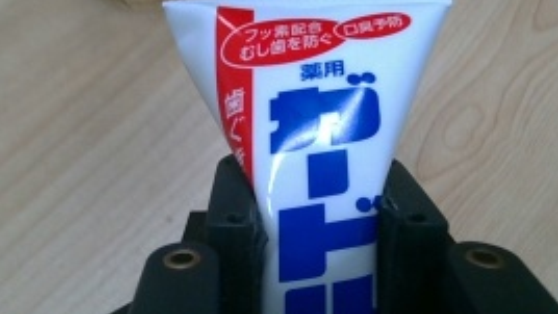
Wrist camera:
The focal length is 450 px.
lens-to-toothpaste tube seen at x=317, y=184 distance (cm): 8.3
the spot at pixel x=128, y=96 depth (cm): 19.0
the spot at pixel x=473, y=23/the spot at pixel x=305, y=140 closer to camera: spot at pixel x=305, y=140
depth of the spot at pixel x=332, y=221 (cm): 8.4
